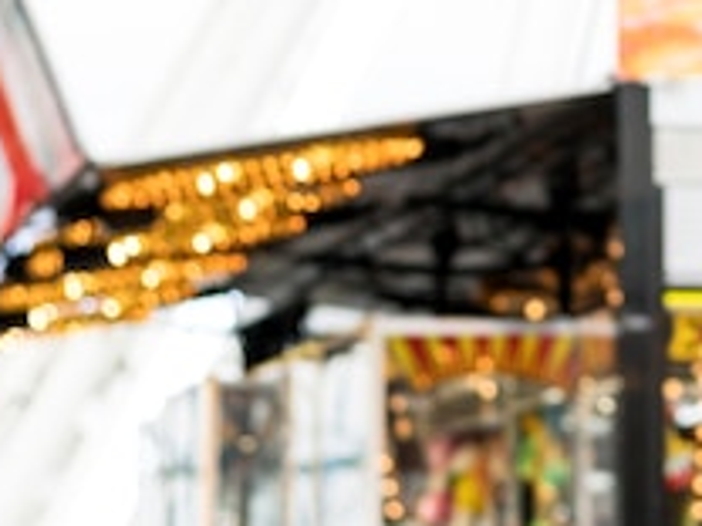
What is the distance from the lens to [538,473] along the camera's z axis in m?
14.5

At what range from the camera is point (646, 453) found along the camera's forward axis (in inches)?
474

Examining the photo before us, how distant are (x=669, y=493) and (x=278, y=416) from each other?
4199 mm

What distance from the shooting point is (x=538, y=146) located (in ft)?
43.4

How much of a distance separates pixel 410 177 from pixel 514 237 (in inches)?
94.5

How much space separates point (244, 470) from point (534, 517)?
300 centimetres

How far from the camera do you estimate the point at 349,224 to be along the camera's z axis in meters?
15.2

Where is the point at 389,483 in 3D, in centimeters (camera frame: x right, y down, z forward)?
(18, 104, 1456)

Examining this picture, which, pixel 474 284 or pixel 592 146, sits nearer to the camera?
pixel 592 146

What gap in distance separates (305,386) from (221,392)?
198 centimetres

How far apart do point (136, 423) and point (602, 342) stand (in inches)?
491

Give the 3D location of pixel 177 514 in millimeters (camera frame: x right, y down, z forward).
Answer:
(-1047, 1518, 18814)

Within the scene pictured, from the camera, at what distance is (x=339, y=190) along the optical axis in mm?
13668

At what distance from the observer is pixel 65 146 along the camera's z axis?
11.1 metres

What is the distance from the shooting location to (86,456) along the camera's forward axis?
27.9 meters

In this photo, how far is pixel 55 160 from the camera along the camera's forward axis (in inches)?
444

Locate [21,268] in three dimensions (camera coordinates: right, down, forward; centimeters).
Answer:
(-155, 2, 1467)

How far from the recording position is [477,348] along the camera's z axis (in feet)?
48.1

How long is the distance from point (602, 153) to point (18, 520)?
15596 mm
